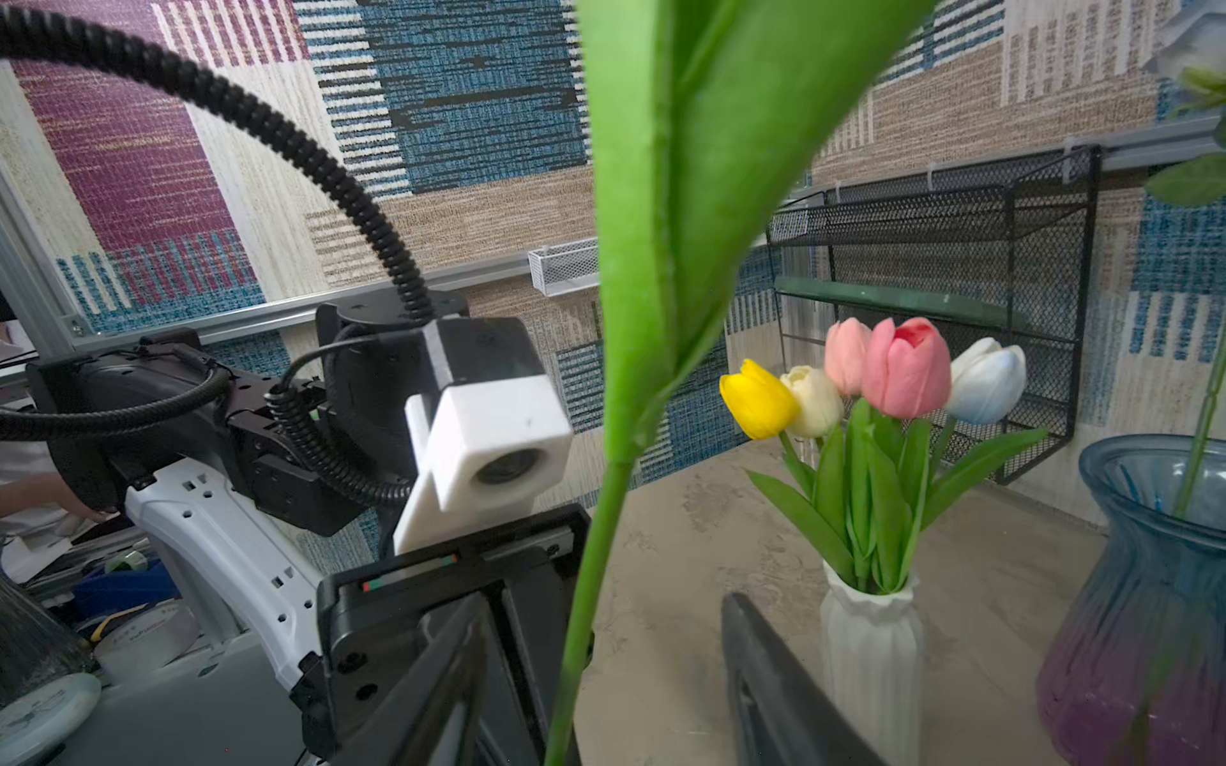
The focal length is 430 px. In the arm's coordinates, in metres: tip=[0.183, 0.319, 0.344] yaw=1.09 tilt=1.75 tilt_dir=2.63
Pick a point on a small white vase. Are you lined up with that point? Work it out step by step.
Small white vase: at (869, 637)
Going straight down, the gripper lands: below the image
Error right in the image ≈ 0.132 m
Error up in the image ≈ 0.138 m
Image right, in the arm's axes = (cos(yaw), sin(yaw)) = (cos(1.09), sin(1.09)) = (0.462, 0.887)
Image up, in the arm's axes = (-sin(yaw), cos(yaw)) = (-0.887, 0.462)
Move = error right × image right + error up × image up = 0.132 × (0.462, 0.887) + 0.138 × (-0.887, 0.462) = (-0.061, 0.181) m
Target = tip + move = (0.183, 0.319) + (-0.061, 0.181) = (0.122, 0.500) m
Length of the move = √((-0.061)² + 0.181²) = 0.191 m
Lined up (within 0.02 m)? 0.191 ≥ 0.02, so no
